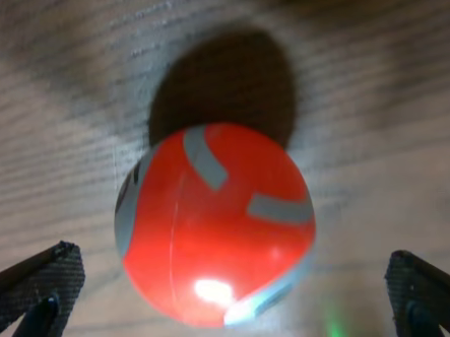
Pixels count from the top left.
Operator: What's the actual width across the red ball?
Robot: About 5.5 cm.
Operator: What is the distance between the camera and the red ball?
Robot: About 8.1 cm.
